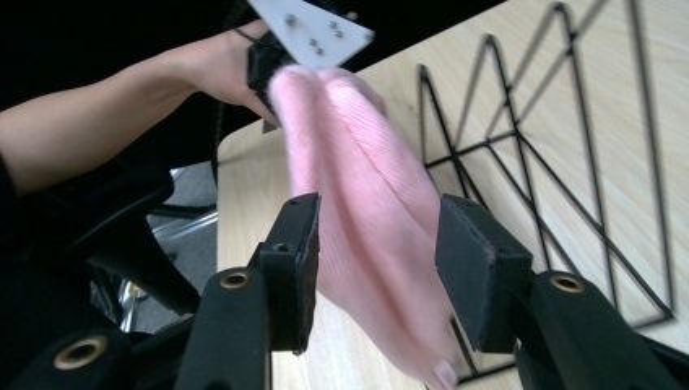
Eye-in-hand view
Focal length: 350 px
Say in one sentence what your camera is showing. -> A soft pink ribbed fabric item hangs in front of my dark gripper jaws, with a person's arm reaching in from the left and a black wire rack on the right.
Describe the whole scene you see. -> A pink ribbed piece of fabric is held up over a light wooden table, between two black gripper jaws in the foreground. A person's bare forearm comes in from the left, with the hand at a black device that has a pale metal plate with screws near it. A black wire rack stands on the table to the right, and a grey floor is visible below the table's edge on the left.
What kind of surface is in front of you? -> It is a table with a light wood-grain top.
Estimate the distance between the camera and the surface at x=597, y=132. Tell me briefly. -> The surface at x=597, y=132 is at a depth of 31.1 cm.
